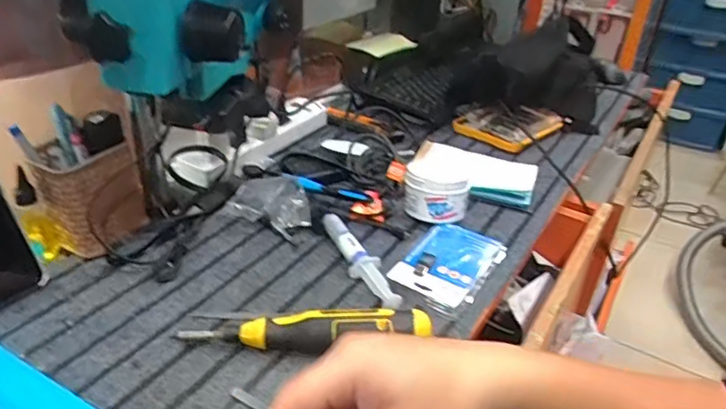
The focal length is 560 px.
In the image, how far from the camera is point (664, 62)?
252.0cm

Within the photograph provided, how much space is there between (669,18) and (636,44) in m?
0.16

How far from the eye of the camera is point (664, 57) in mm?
2504

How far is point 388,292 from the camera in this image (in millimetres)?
551

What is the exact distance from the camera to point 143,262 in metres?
0.59

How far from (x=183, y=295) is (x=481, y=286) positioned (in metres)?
0.30

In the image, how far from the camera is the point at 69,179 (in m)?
0.54

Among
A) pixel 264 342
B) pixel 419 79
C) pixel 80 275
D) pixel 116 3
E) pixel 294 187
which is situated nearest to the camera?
pixel 116 3

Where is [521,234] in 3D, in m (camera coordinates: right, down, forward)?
(0.191, 0.036, 0.679)

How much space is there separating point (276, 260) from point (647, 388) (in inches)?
14.73

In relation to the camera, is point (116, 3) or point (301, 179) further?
point (301, 179)

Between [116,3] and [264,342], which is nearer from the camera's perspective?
[116,3]

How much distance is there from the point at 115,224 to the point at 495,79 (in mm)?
600

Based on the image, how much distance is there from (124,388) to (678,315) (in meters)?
1.75

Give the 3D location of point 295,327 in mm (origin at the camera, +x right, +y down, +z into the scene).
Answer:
(-59, 107, 490)

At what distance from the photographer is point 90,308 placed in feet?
1.75

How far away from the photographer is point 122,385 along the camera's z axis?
0.46 metres

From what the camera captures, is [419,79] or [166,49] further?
[419,79]

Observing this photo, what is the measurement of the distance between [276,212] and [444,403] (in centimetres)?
36.9

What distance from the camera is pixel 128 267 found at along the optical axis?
0.58m

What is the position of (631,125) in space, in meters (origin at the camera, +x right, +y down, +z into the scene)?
(0.539, -0.158, 1.129)

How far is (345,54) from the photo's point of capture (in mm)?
998

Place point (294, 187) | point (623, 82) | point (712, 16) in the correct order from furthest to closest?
point (712, 16)
point (623, 82)
point (294, 187)
